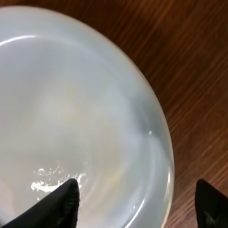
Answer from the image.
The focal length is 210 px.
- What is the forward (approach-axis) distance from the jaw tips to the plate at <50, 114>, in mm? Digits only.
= 56
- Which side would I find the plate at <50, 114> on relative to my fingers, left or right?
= left
